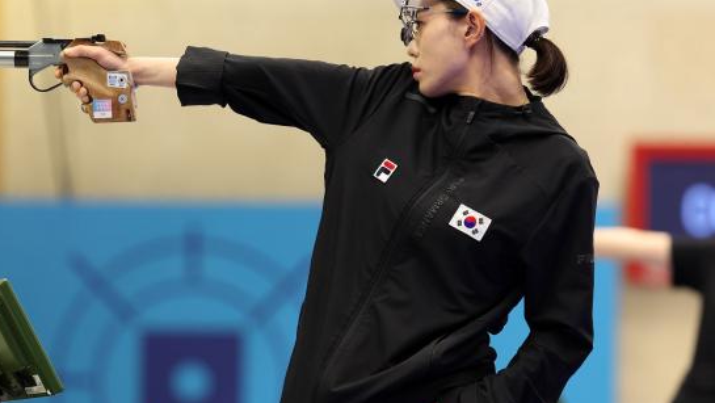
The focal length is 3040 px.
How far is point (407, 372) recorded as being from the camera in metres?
5.15

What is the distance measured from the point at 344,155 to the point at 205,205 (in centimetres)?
844

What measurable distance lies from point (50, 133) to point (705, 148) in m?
3.34

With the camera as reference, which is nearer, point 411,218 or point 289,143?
point 411,218

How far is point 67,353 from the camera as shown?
13398 mm

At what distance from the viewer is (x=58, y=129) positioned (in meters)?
14.7

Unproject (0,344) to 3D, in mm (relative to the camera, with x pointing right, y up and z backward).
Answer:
(-690, -276, -5872)

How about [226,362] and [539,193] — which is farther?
[226,362]

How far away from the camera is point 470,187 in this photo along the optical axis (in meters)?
5.37

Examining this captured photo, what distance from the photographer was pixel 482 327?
17.5 feet

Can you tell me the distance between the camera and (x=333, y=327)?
5.25 m

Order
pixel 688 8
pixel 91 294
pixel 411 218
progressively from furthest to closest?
pixel 688 8 > pixel 91 294 > pixel 411 218

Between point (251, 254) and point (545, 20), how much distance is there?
8249mm

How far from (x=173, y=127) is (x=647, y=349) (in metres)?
2.80

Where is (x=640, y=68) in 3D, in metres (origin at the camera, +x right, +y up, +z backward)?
(1.47, 0.69, -15.72)

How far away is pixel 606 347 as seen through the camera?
14364mm

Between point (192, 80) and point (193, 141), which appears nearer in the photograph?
point (192, 80)

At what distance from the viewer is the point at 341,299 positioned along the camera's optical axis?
5272mm

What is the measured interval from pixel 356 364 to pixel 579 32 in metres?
10.5

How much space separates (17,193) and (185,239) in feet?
3.85

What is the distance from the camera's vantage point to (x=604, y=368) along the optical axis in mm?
14332

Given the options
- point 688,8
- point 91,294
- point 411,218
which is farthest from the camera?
point 688,8

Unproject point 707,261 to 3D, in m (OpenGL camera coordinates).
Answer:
(1.13, -0.19, -9.76)
